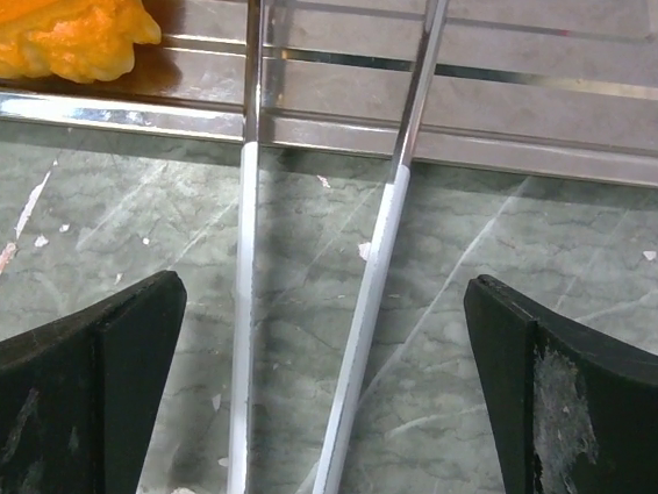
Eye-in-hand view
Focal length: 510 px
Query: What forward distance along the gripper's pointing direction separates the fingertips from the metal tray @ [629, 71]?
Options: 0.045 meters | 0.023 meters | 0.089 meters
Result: 0.089 meters
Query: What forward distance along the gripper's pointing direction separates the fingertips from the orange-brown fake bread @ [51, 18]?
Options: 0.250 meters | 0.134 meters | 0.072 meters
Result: 0.072 meters
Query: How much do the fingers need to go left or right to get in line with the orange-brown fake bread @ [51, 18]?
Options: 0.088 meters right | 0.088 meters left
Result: 0.088 meters left
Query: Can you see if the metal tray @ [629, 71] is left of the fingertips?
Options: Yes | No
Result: No
